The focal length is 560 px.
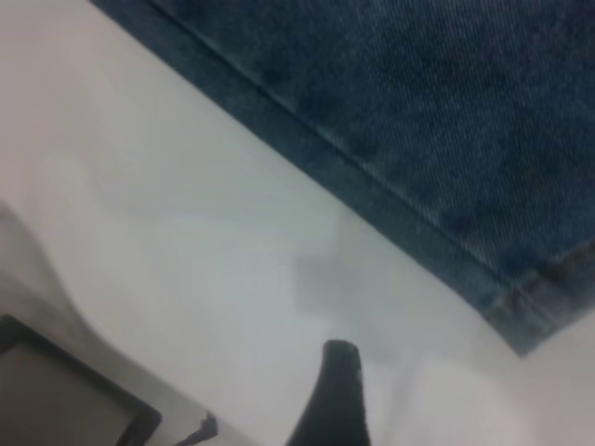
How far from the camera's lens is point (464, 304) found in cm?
18.9

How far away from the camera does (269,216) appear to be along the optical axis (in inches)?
7.49

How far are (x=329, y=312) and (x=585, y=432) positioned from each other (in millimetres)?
92

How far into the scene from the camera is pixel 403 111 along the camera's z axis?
169 mm

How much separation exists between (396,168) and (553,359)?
0.084 m

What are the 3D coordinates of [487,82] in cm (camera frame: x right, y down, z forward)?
(5.6, -4.2, 16.2)

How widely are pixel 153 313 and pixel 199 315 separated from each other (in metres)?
0.018

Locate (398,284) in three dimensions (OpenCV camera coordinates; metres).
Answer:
(0.036, 0.019, 0.191)

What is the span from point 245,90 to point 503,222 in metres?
0.089

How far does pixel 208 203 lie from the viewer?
19.3 centimetres

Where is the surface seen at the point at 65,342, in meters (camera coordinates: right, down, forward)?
(-0.244, 0.123, 0.613)

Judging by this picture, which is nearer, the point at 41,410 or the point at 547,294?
the point at 547,294

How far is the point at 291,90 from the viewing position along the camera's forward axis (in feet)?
0.564

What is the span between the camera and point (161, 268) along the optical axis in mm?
204

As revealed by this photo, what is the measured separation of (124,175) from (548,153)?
0.135 meters

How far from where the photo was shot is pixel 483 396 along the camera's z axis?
20.0cm

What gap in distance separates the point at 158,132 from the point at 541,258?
5.06 inches

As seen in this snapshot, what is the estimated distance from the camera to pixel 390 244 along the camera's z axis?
18.7 centimetres

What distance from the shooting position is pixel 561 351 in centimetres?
18.9

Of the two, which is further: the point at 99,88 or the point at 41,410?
the point at 41,410

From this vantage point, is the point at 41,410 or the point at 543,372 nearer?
the point at 543,372
